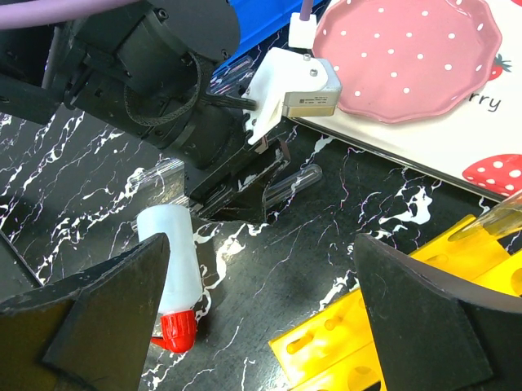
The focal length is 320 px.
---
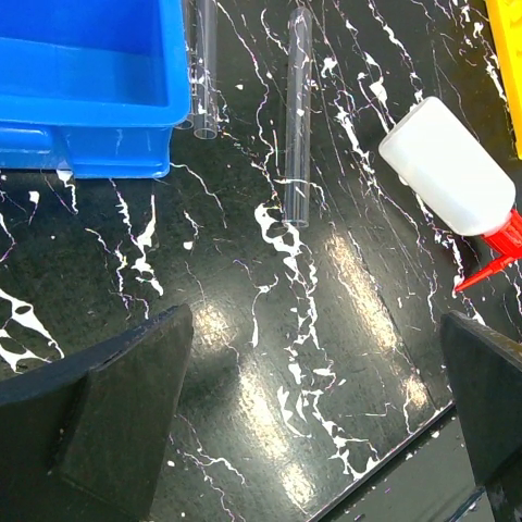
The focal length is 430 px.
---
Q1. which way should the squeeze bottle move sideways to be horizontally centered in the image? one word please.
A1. Left.

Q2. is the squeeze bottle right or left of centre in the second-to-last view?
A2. Left.

